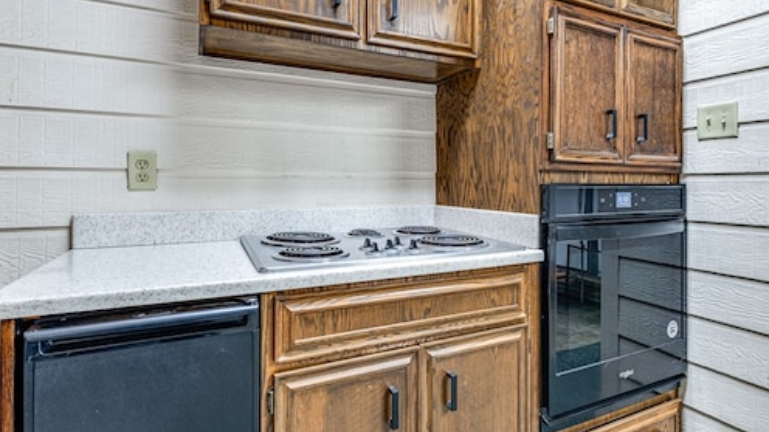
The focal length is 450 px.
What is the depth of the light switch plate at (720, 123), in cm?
161.8
